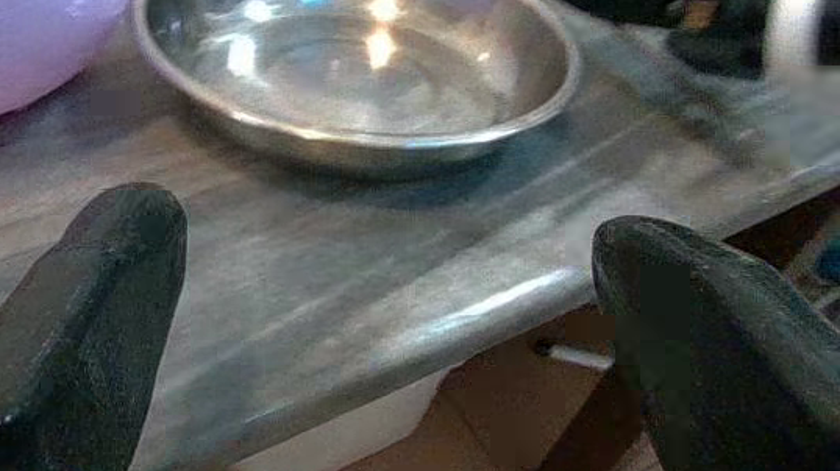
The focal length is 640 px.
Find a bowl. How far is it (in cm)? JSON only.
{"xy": [369, 58], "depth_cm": 25.3}
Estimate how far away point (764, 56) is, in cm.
21.4
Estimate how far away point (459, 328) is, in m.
0.165
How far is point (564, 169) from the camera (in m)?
0.219
